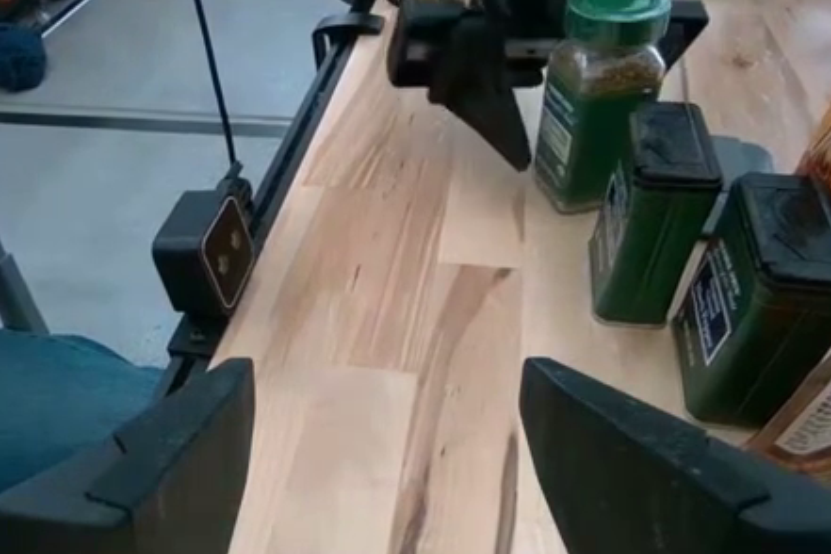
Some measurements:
So is the jar seen at (605, 63) left of the fingers, or right of them?
(A) left (B) right
B

In the wrist cam view, is the jar seen at (605, 63) up or down from where the gripper points, and by how much?
(A) up 53 mm (B) down 53 mm
A

The jar seen at (605, 63): how far in front of the fingers, along the direction the hand points?
(A) 200 mm (B) 139 mm
A

